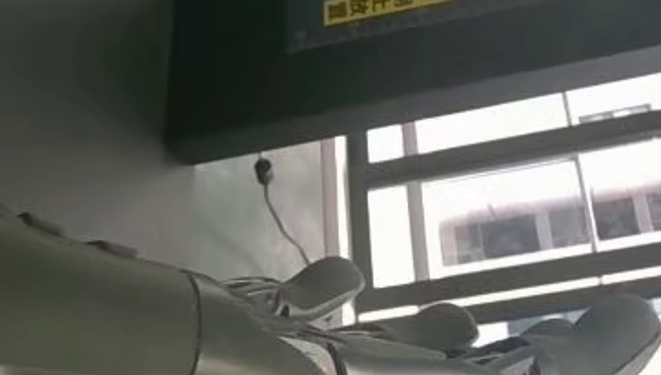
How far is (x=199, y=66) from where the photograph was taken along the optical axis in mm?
569

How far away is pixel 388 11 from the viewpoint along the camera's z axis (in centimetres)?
52.8

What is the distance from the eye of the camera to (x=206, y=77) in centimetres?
56.3

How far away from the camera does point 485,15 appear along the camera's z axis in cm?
50.1
